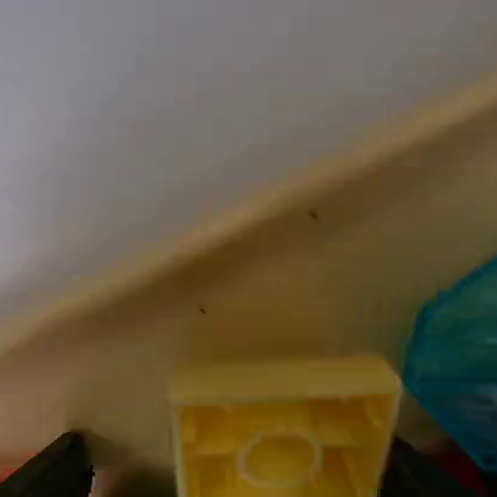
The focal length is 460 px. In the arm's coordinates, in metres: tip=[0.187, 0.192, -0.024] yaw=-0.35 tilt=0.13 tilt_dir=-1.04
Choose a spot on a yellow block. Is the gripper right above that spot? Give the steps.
Yellow block: at (277, 470)
Spot straight below the gripper: (224, 452)
Gap right in the image ~ 0.006 m
Gap up in the image ~ 0.016 m, ignoring height (the point only appears below the landing spot because of the viewpoint)
Image right, in the arm's axes = (cos(yaw), sin(yaw)) = (cos(-0.35), sin(-0.35)) = (0.939, -0.343)
Image up, in the arm's axes = (-sin(yaw), cos(yaw)) = (0.343, 0.939)
Move = gap right * image right + gap up * image up = 0.006 * (0.939, -0.343) + 0.016 * (0.343, 0.939) = (0.011, 0.013) m
Target = tip + move = (0.187, 0.192) + (0.011, 0.013) = (0.198, 0.205) m
Length of the move = sqrt(0.011**2 + 0.013**2) = 0.017 m
Lined up (within 0.02 m)? 0.017 < 0.02, so yes
